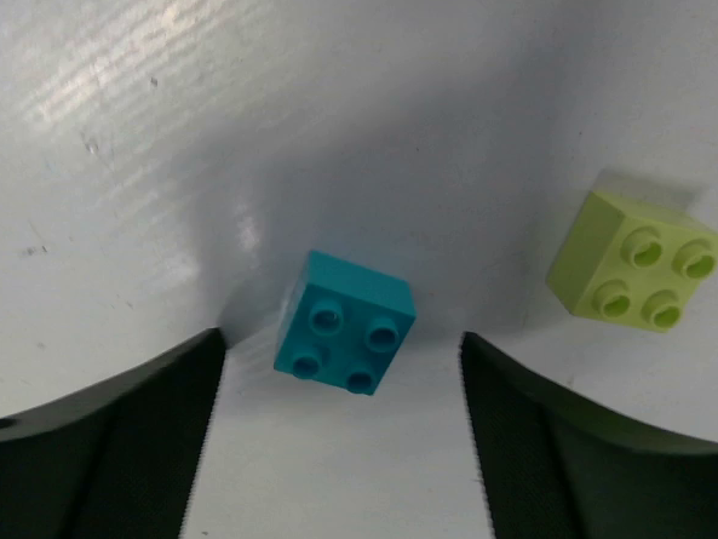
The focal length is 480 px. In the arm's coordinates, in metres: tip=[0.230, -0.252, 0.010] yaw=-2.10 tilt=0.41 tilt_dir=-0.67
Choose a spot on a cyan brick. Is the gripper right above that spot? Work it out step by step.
Cyan brick: pixel (344, 340)
Spot straight below the gripper: (340, 339)
Offset right in the image ≈ 0.000 m
Offset up in the image ≈ 0.009 m
Image right, in the arm's axes = (cos(yaw), sin(yaw)) = (cos(-2.10), sin(-2.10)) = (-0.505, -0.863)
Image up, in the arm's axes = (-sin(yaw), cos(yaw)) = (0.863, -0.505)
Move = offset right × image right + offset up × image up = 0.000 × (-0.505, -0.863) + 0.009 × (0.863, -0.505) = (0.008, -0.005) m
Target = tip + move = (0.230, -0.252) + (0.008, -0.005) = (0.238, -0.257) m
Length of the move = √(0.008² + (-0.005)²) = 0.009 m
Lined up (within 0.02 m)? 0.009 < 0.02, so yes
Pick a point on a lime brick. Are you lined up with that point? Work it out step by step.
Lime brick: pixel (638, 275)
Spot straight below the gripper: (340, 339)
Offset right in the image ≈ 0.079 m
Offset up in the image ≈ 0.030 m
Image right, in the arm's axes = (cos(yaw), sin(yaw)) = (cos(-2.10), sin(-2.10)) = (-0.505, -0.863)
Image up, in the arm's axes = (-sin(yaw), cos(yaw)) = (0.863, -0.505)
Move = offset right × image right + offset up × image up = 0.079 × (-0.505, -0.863) + 0.030 × (0.863, -0.505) = (-0.014, -0.083) m
Target = tip + move = (0.230, -0.252) + (-0.014, -0.083) = (0.216, -0.335) m
Length of the move = √((-0.014)² + (-0.083)²) = 0.084 m
Lined up (within 0.02 m)? 0.084 ≥ 0.02, so no
